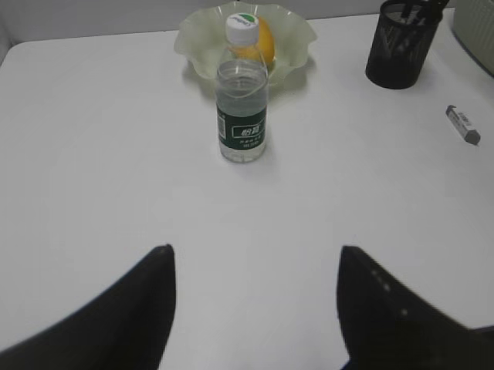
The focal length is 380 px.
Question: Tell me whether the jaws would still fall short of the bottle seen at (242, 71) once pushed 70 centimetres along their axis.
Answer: no

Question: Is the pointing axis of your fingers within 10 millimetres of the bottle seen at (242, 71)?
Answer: no

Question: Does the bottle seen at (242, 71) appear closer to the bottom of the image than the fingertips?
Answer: no

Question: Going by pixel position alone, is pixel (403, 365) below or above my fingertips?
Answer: below

